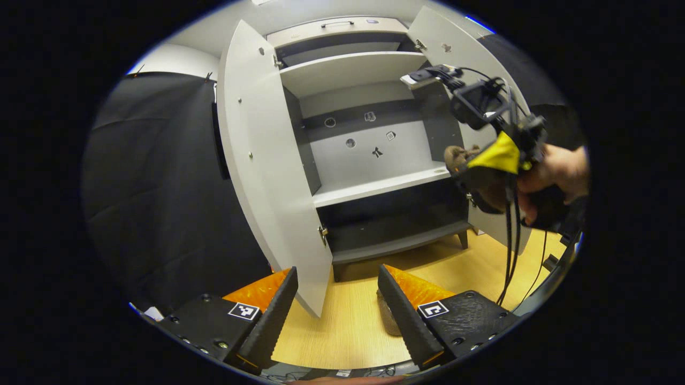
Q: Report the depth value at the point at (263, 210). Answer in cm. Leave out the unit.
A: 24
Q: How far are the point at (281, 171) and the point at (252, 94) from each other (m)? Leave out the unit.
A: 0.20
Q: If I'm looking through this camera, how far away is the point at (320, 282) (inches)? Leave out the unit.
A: 16
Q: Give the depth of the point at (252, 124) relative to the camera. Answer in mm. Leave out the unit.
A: 244
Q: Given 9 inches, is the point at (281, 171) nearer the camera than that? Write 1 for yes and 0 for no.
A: 0
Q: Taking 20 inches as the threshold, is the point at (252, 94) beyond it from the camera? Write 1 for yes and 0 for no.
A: 0
